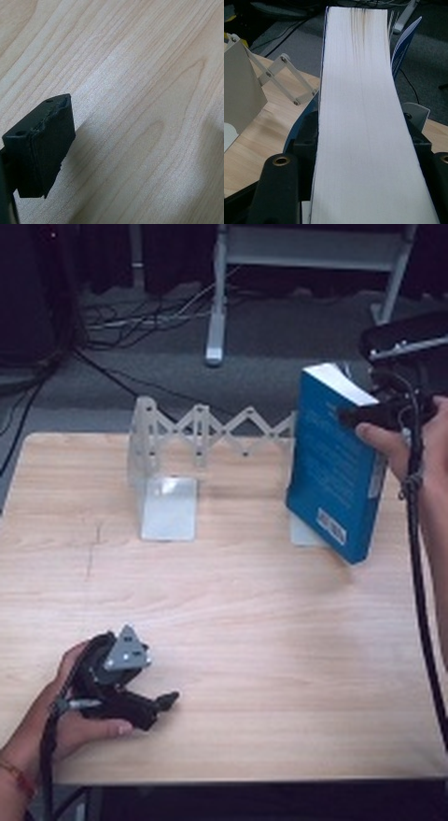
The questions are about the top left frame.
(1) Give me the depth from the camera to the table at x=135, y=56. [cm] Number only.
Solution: 12.1
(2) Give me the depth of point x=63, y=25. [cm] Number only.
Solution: 13.7
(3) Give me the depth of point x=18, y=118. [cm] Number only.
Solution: 11.1
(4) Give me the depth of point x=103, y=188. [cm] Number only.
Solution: 9.2
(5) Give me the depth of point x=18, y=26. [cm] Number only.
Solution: 14.0
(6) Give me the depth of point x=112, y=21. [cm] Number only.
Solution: 13.5
